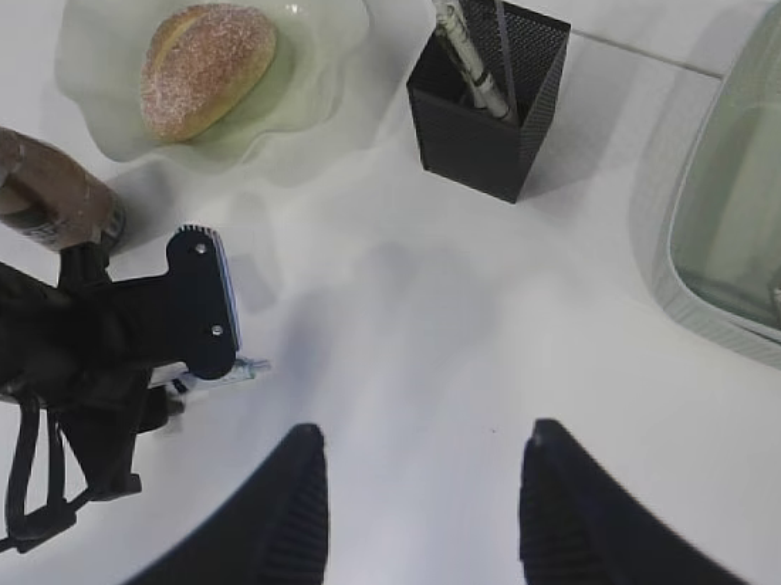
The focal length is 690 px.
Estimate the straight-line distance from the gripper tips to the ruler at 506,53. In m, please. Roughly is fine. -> The straight-line distance between the gripper tips and the ruler at 506,53 is 0.36 m.
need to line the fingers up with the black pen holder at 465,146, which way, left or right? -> Aligning the TCP with the black pen holder at 465,146 requires a shift to the right.
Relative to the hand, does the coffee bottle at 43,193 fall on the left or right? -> To grasp the coffee bottle at 43,193, the jaws have to slide left.
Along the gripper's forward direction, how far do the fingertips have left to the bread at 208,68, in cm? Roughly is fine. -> The remaining forward travel before the fingers are even with the bread at 208,68 is 39 cm.
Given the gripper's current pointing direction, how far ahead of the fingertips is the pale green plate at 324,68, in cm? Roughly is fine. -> Depth-wise, along the approach, the pale green plate at 324,68 lies in front of the fingers by 44 cm.
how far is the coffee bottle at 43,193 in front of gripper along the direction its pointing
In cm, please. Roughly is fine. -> Looking down the gripper's axis, the fingertips are behind the coffee bottle at 43,193 by 32 cm.
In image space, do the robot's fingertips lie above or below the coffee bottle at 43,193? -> In the picture, the robot's fingertips are below the coffee bottle at 43,193.
